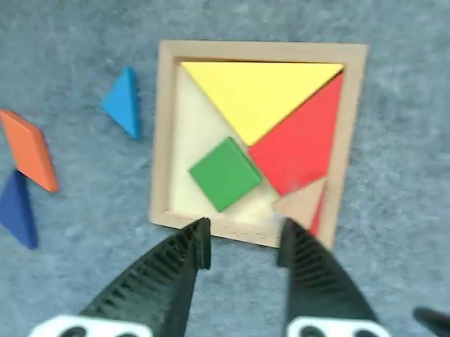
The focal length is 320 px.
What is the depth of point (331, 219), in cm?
18.6
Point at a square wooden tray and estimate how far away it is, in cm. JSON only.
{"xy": [164, 134], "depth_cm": 20.8}
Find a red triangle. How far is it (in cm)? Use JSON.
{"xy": [306, 144], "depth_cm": 18.3}
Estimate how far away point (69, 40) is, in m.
0.225
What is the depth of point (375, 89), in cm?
17.7
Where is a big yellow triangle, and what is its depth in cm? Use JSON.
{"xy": [264, 92], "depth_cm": 18.4}
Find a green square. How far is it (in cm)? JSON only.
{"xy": [225, 173], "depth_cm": 19.7}
